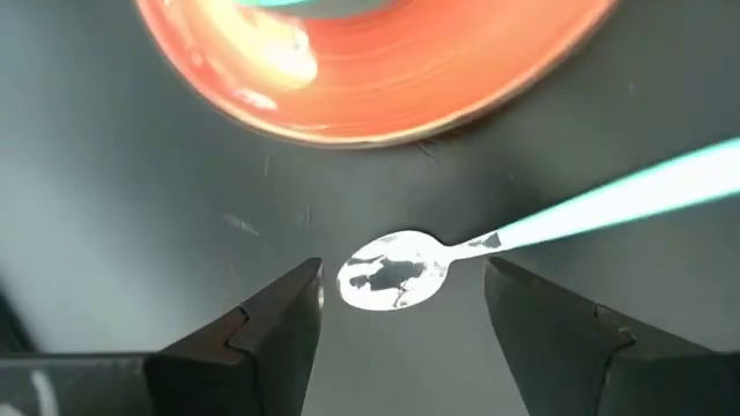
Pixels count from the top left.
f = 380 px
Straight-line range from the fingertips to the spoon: 0.101 m.
